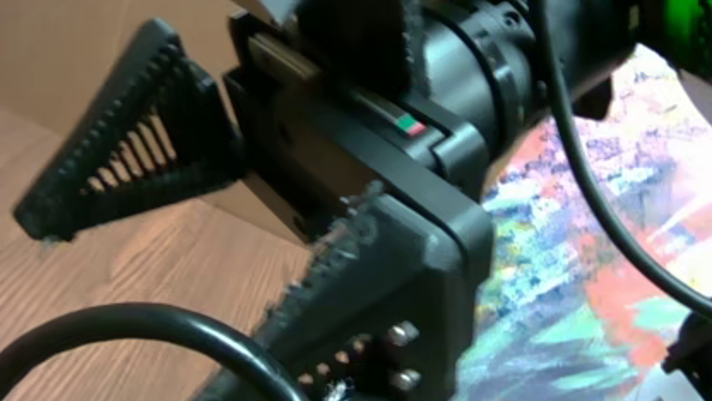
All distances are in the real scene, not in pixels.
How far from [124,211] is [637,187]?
87.2 centimetres

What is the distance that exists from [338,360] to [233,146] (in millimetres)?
106

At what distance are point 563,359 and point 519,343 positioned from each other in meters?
0.092

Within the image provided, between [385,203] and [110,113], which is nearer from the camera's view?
[385,203]

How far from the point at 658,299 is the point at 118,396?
87.9 cm

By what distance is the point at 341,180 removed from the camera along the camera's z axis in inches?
5.46

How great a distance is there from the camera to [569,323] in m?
1.009

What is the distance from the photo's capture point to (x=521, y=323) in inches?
39.97

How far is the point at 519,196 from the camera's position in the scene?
906 millimetres

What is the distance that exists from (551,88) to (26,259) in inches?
25.64

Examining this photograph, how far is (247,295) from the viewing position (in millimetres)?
775

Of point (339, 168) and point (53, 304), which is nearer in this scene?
point (339, 168)

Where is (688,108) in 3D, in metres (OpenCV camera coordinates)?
(0.484, -0.132, 0.832)

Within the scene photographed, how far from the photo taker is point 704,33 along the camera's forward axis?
17.8cm

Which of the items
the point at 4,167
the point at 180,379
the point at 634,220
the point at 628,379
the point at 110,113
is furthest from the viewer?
the point at 628,379

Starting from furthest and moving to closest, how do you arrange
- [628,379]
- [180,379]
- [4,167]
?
[628,379], [4,167], [180,379]

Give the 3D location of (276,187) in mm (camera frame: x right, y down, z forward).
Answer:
(-28, -4, 197)

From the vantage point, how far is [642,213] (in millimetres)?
909

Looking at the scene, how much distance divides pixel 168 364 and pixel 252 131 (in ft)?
1.628

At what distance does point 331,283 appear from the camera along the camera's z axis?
110mm

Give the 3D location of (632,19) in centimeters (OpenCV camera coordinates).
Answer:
(9.5, -6.2, 19.8)

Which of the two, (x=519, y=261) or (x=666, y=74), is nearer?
(x=666, y=74)

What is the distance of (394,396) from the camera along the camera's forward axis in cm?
13.9
